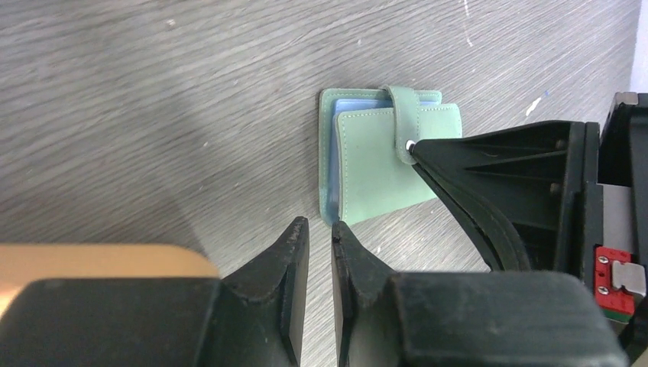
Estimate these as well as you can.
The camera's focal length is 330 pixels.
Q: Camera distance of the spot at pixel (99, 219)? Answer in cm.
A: ~14 centimeters.
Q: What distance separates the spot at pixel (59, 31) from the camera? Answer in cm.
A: ~12 centimeters.
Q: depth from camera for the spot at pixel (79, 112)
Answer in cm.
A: ~13 centimeters.
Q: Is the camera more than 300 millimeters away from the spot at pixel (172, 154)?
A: No.
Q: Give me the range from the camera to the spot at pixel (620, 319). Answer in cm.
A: ~8 centimeters.
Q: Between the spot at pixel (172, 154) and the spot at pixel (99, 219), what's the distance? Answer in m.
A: ~0.04 meters.
